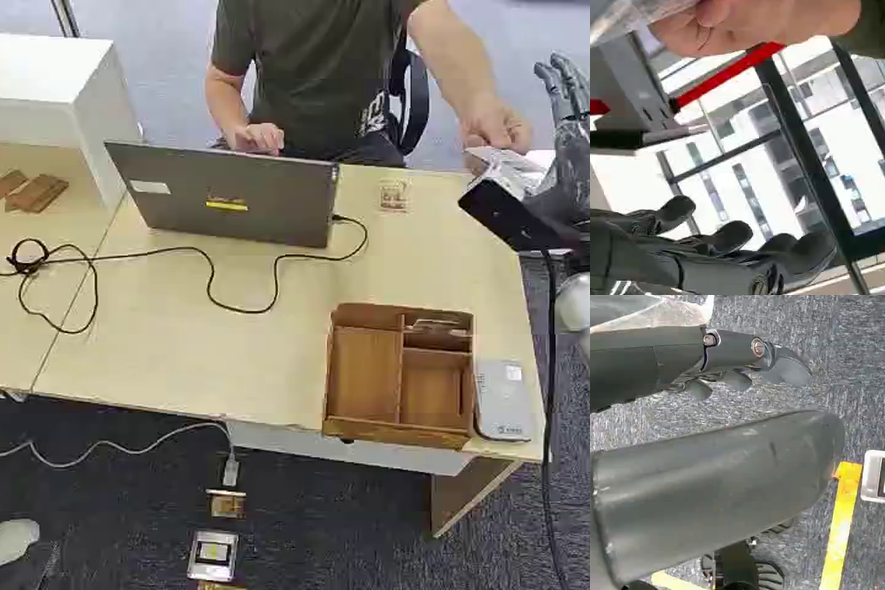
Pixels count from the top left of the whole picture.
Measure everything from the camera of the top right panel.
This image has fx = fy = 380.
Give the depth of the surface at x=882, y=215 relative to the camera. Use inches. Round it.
Roughly 140in.
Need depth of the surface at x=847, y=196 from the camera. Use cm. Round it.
367cm from the camera.
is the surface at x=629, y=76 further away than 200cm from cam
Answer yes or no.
no
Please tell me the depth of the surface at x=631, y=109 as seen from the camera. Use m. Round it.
Roughly 1.17m from the viewpoint.
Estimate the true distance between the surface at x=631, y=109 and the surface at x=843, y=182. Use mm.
Best guess: 2878mm.
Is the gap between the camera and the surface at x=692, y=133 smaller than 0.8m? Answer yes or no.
no
